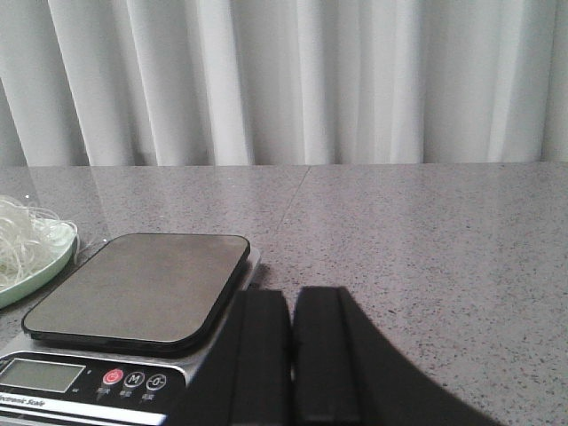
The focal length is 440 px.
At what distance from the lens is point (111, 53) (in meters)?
0.719

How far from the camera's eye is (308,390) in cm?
8.1

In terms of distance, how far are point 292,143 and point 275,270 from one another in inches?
13.66

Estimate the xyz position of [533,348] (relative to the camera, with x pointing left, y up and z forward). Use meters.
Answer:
(-0.169, -0.098, 0.296)

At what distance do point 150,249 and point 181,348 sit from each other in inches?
5.06

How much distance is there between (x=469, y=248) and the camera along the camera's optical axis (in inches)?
16.49

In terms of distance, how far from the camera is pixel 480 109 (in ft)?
2.073

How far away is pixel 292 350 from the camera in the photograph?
0.093 meters

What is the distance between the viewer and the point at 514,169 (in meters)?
0.597

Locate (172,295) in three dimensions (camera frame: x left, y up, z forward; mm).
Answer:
(79, -68, 320)

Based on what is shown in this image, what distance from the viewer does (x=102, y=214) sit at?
0.559 metres

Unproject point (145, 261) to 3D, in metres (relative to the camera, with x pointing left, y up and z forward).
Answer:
(0.113, -0.049, 0.368)

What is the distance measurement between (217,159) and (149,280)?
415 mm

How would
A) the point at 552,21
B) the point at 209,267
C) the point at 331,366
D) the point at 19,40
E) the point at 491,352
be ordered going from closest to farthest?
the point at 331,366 → the point at 491,352 → the point at 209,267 → the point at 552,21 → the point at 19,40

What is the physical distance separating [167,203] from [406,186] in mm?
315

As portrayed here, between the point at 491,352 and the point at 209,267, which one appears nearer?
the point at 491,352

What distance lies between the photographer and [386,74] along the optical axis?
634mm

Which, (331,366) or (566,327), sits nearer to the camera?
(331,366)

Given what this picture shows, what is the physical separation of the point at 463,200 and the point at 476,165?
0.131m

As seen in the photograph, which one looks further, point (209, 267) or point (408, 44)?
point (408, 44)

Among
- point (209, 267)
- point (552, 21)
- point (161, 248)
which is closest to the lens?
point (209, 267)

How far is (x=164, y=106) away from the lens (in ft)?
2.334

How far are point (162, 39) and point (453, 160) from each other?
48.2cm
